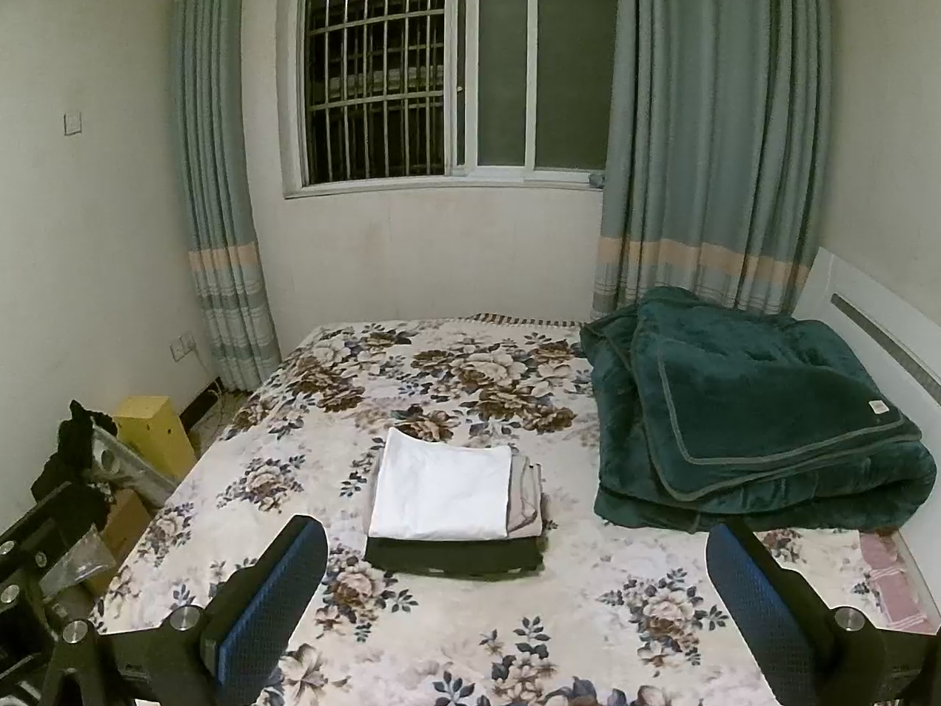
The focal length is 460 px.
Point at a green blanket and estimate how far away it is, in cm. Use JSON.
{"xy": [755, 418], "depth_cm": 79.0}
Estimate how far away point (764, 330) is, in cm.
125.2
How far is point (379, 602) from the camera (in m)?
0.74
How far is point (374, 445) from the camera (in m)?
1.08
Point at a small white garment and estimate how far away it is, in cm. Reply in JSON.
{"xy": [434, 492], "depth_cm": 77.2}
